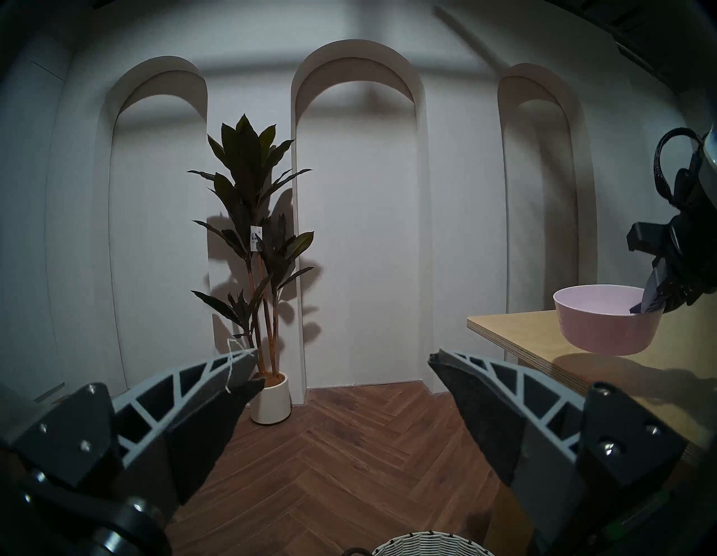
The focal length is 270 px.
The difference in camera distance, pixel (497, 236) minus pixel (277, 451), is 0.47 m.
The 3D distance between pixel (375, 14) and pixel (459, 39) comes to 0.57 m.
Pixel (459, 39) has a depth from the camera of 1.52 m.
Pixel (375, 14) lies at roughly 1.46 m from the camera.
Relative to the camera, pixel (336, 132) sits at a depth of 1.69 m.
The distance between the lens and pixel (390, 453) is 1.13 m.
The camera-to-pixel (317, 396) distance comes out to 1.66 m.
